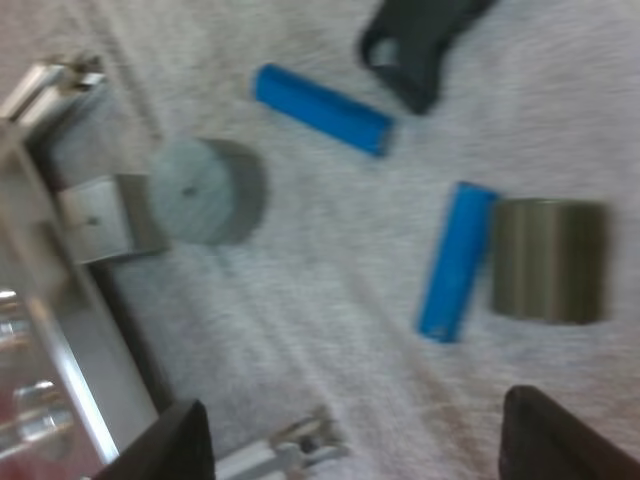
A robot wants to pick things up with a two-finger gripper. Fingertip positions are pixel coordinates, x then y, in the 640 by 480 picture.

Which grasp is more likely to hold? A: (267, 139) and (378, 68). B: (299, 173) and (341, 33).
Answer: B

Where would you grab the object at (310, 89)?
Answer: [[311, 152], [343, 64]]

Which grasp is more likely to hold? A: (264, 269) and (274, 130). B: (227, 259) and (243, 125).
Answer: B

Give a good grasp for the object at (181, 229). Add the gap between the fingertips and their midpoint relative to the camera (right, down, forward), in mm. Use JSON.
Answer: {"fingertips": [[212, 114], [224, 265]], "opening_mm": 73, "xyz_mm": [-55, -29, 296]}

